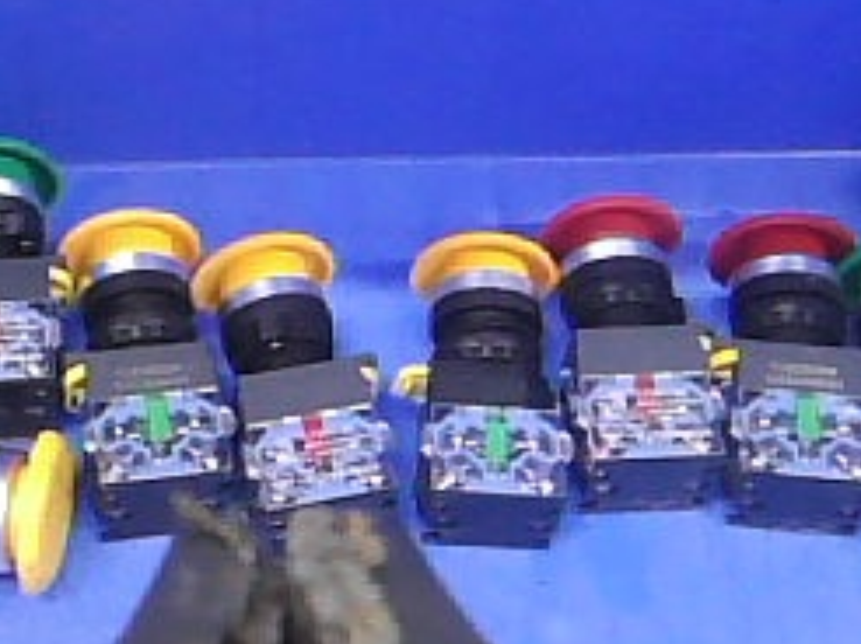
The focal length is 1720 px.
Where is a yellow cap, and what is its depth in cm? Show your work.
Location: (40, 523)
Edge pixels: (29, 593), (50, 433)
Apparent span = √((50 - 29)² + (593 - 433)²) = 161 px
Real span ≈ 3.7 cm
Depth = focal length · real span / apparent span = 1720 · 3.7 / 161 = 39.5 cm
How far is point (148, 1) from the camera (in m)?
0.45
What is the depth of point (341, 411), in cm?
41.2
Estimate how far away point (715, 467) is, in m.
0.43
